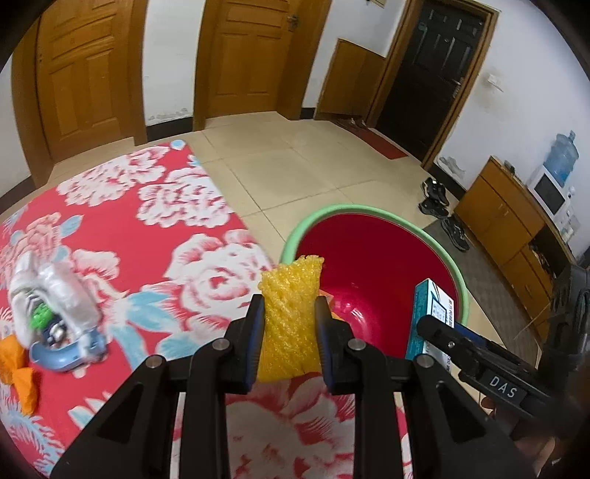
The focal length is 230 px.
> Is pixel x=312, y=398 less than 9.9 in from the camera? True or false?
True
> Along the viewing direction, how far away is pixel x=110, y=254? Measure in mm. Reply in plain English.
In camera coordinates, pixel x=110, y=254 has a depth of 158 mm.
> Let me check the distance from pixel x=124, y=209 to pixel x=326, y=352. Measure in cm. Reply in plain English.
Pixel x=124, y=209 and pixel x=326, y=352 sit about 23.9 cm from each other.
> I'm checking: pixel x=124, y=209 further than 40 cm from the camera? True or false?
False
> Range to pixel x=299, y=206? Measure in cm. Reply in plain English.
The camera sees pixel x=299, y=206 at a depth of 111.3 cm.
